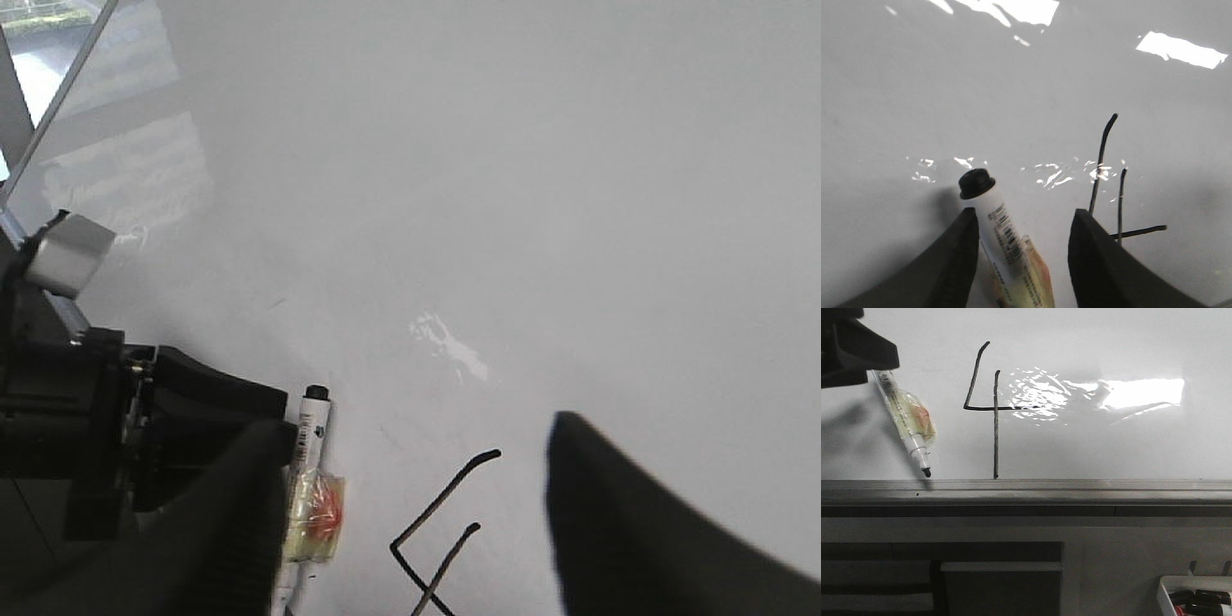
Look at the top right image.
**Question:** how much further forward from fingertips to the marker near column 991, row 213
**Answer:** 1.3cm

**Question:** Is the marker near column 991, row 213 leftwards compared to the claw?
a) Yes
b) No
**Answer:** a

